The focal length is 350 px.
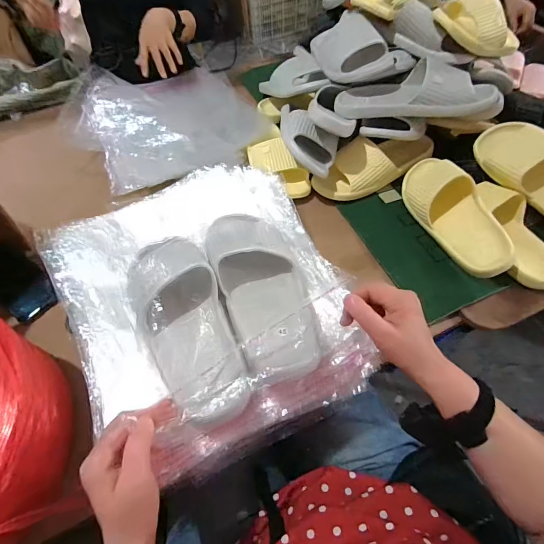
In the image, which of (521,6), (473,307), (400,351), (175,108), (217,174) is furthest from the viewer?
(521,6)

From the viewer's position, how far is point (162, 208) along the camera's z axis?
0.589 meters

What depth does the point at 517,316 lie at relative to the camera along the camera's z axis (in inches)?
20.65

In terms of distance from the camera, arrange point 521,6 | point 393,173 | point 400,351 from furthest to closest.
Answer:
point 521,6 → point 393,173 → point 400,351

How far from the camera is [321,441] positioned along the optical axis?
0.515 m

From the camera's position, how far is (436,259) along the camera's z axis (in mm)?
588

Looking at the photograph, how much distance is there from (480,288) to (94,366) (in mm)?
568

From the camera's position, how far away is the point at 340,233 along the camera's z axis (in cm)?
64.6

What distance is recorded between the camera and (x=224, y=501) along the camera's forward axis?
485 mm

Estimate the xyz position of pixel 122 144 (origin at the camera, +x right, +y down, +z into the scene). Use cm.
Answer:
(-31.4, -26.9, 73.5)

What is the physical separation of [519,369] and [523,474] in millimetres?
1089

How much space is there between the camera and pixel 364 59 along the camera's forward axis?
2.150 feet

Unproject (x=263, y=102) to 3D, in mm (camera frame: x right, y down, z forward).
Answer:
(-21, -430, 870)

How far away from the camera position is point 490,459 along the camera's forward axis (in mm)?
370

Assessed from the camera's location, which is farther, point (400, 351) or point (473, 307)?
point (473, 307)

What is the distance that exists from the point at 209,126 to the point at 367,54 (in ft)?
1.186

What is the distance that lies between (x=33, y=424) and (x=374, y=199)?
62.4cm

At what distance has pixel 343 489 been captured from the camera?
45.3 cm

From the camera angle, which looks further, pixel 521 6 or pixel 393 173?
pixel 521 6

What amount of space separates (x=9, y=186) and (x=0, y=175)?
33mm

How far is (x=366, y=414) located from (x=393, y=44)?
0.693 meters

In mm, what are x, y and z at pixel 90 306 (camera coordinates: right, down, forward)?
(-248, 46, 486)

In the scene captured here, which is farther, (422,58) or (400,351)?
(422,58)
